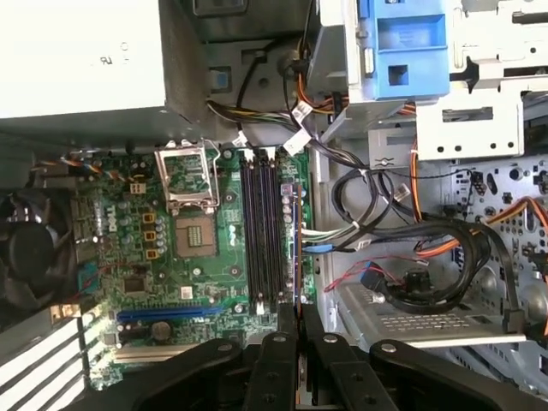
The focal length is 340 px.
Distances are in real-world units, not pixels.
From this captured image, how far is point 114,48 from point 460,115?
0.204 m

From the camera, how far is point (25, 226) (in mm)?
242

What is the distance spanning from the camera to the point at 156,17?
192mm

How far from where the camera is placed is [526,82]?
0.622 ft

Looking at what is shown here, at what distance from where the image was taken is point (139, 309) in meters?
0.348

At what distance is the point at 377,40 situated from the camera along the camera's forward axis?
17.9 cm

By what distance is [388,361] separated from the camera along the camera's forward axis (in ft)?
0.330

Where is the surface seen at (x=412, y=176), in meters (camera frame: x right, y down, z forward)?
(0.116, -0.027, 0.285)

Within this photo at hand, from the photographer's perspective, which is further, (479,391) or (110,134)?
(110,134)

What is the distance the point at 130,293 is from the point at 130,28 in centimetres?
25.6

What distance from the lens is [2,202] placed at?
0.224 meters

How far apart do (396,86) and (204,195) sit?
0.210m

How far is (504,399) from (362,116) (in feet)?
0.601

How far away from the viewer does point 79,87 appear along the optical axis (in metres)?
0.195

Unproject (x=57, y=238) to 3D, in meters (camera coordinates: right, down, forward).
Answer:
(-0.178, 0.024, 0.275)

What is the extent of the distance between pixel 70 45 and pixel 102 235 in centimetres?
20.4

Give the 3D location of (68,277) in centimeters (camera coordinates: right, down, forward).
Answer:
(-17.6, 5.9, 28.7)

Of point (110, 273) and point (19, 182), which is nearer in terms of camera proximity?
point (19, 182)

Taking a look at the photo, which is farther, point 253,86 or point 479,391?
point 253,86

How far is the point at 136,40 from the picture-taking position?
0.193 meters

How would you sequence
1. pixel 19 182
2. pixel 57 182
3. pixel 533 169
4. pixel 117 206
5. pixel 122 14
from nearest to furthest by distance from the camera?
pixel 122 14
pixel 533 169
pixel 19 182
pixel 57 182
pixel 117 206

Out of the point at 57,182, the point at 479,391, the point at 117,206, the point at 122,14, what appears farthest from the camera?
the point at 117,206

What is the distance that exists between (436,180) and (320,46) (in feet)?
0.680
